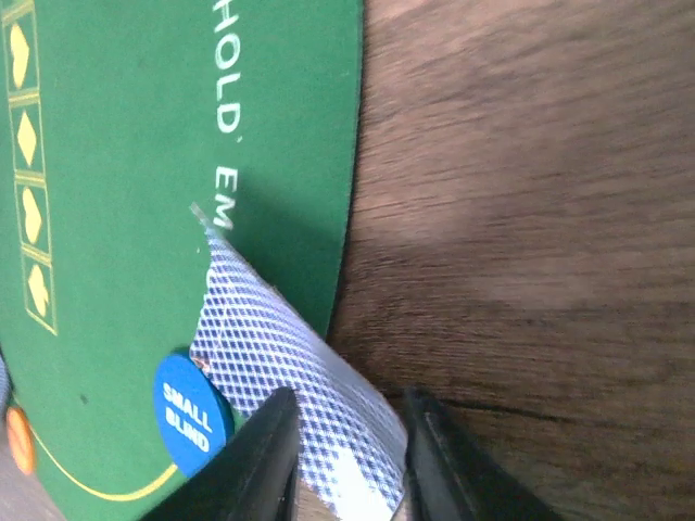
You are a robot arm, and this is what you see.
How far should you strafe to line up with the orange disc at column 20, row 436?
Left by 249 mm
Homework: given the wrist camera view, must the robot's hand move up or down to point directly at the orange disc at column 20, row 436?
Down
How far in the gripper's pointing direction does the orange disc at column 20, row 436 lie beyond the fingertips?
155 mm
